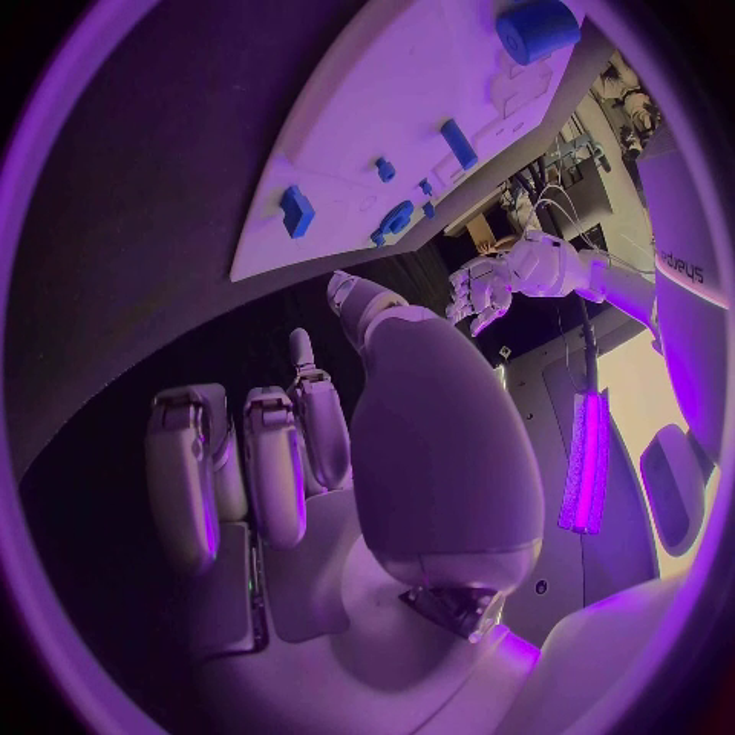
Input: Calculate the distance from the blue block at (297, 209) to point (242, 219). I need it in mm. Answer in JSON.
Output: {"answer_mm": 46}
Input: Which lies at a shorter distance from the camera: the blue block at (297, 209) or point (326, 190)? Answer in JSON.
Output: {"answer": "blue block at (297, 209)"}
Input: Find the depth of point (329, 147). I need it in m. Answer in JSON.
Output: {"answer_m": 0.095}
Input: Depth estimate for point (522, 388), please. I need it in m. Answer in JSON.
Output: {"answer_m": 2.023}
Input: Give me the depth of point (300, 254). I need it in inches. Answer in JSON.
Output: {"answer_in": 8.9}
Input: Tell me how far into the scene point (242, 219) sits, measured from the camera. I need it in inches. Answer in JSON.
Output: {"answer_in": 4.9}
